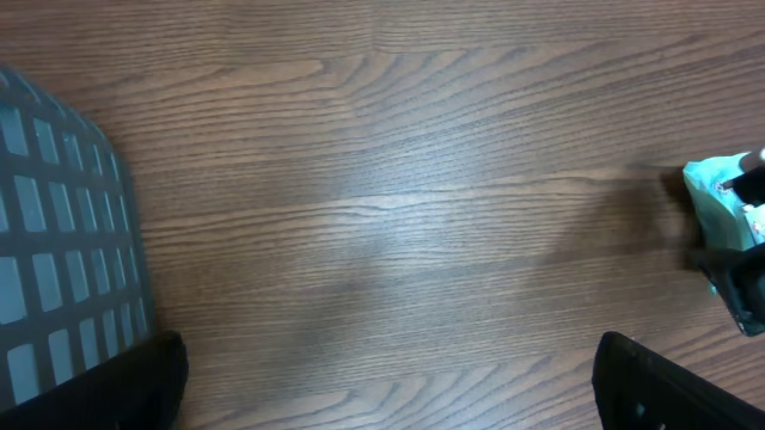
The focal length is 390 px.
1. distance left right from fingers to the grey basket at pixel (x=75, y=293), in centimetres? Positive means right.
-16.2
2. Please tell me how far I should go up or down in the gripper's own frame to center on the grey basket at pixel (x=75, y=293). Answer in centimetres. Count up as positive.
-5.4
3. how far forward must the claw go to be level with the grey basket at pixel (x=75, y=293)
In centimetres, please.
9.3
